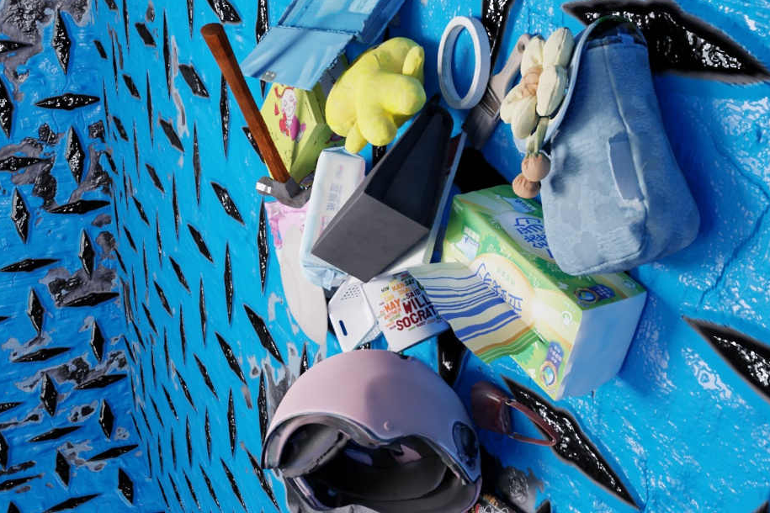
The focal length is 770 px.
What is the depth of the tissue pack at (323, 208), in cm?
99.4
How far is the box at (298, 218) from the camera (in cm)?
122.0
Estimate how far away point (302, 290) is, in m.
1.159
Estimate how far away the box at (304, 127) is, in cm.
109.0
